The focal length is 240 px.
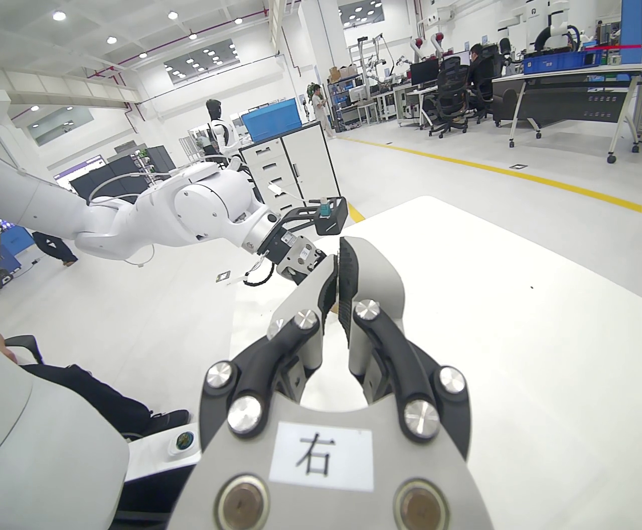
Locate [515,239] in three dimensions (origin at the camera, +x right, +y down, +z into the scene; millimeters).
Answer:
(357, -23, 435)

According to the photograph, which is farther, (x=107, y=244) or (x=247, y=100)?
(x=247, y=100)

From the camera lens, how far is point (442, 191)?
2.18m

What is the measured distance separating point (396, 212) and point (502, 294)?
368 mm

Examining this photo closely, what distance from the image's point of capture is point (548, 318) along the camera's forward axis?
0.980ft

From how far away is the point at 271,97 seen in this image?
5691 millimetres

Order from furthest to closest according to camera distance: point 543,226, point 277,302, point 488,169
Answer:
point 488,169 → point 543,226 → point 277,302

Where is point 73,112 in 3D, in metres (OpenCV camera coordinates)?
(-5.438, -3.017, 4.669)

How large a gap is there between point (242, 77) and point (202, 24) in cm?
128.5

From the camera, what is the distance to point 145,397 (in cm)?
129.2

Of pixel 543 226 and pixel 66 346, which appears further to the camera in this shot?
pixel 66 346

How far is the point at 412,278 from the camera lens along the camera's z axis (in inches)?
17.39

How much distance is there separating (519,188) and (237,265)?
2.43 meters

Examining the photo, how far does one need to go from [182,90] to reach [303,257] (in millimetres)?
6925

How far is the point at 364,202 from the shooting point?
2.55m

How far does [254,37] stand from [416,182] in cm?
548.2

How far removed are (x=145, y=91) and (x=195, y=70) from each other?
1.26 metres

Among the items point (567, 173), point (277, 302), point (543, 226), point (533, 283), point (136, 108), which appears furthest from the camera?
point (136, 108)

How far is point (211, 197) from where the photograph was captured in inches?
12.97

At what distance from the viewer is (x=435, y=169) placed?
8.669 feet

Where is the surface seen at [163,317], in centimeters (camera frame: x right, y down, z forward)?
(-128.8, 53.4, 188.2)

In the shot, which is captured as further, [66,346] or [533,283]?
[66,346]

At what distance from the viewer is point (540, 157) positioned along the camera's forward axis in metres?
2.11
